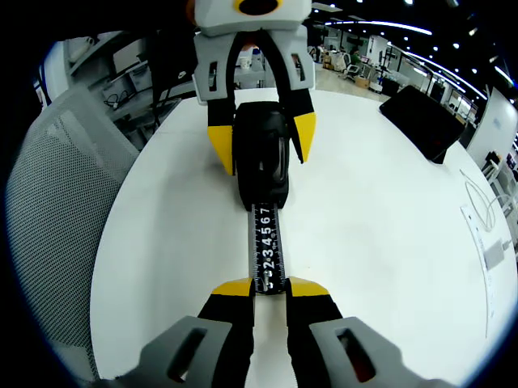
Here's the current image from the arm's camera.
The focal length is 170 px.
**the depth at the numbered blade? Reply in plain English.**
The numbered blade sits about 12.5 centimeters away.

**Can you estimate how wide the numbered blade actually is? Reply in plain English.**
My estimate is 2.2 centimeters.

